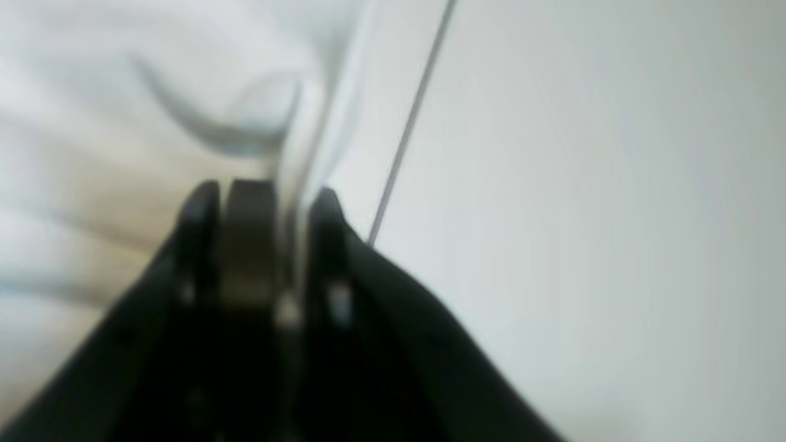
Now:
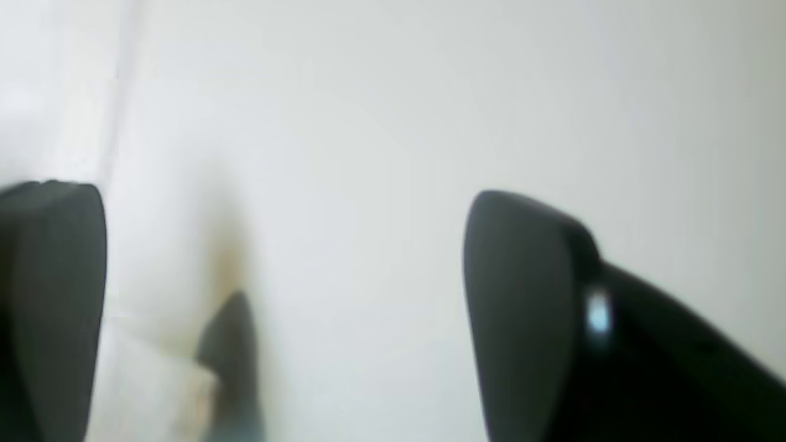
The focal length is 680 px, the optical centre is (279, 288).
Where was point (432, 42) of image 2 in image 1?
[739, 346]
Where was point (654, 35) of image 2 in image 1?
out of view
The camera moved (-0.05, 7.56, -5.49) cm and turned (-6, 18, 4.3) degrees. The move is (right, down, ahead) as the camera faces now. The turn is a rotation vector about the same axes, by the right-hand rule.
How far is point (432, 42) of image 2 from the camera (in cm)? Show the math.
Match in image 1: (739, 346)
Lens distortion: small
Corrected for the turn = (739, 346) rotated by (6, -18, -4.3) degrees = (475, 249)
Shift in y = 249 - 42 = 207 px
Pixels from centre = 249 - 288 = -39 px
Depth = (focal length * move down - pixels from centre * move ahead) / shift = (680 * 7.56 - (-39) * (-5.49)) / 207 = (5140.8 - 214.11) / 207 = 4926.69 / 207 = 23.8 cm
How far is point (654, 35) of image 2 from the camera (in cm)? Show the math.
Match in image 1: out of view, so can't triangulate
Depth by eye: about 26.5 cm
